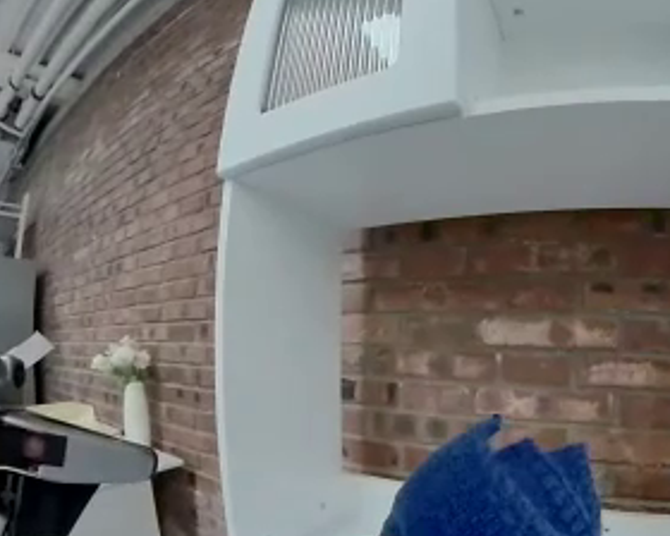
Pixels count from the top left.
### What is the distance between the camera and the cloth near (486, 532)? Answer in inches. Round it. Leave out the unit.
2

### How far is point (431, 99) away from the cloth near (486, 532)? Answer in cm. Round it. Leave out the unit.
32

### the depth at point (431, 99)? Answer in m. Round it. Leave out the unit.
0.30

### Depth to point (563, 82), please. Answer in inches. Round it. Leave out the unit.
18

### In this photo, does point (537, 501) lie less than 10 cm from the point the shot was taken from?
Yes.

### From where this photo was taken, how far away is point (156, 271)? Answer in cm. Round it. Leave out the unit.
116

